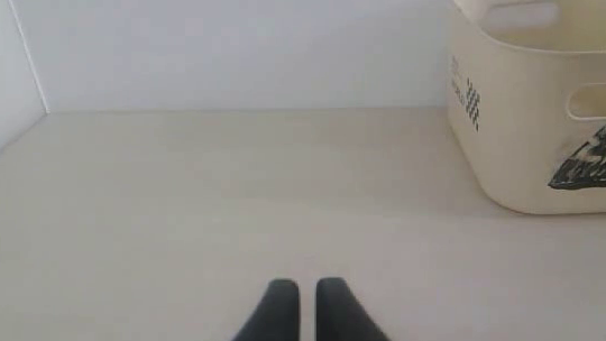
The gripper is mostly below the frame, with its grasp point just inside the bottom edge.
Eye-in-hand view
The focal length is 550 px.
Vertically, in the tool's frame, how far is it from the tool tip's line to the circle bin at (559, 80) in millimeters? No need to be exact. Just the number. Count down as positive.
-10
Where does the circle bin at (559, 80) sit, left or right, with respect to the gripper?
right
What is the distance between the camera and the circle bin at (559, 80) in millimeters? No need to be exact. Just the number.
376
